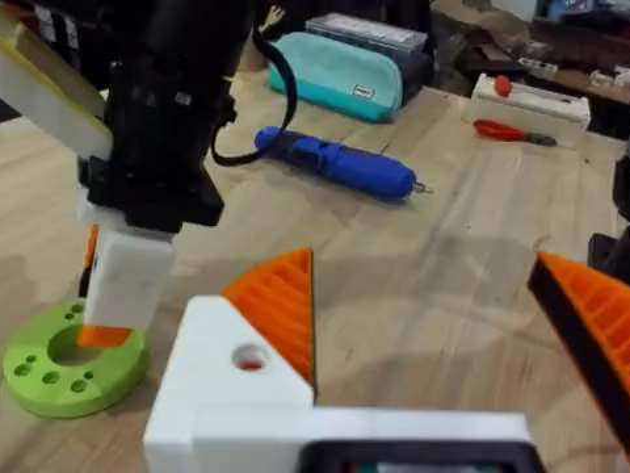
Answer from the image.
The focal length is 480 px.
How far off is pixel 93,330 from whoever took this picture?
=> about 25.9 cm
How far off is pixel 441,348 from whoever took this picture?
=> about 38.5 cm
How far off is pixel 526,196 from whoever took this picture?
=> about 62.1 cm
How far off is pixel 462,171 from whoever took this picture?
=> about 66.0 cm
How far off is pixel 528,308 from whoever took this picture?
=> about 43.8 cm
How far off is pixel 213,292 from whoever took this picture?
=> about 40.2 cm
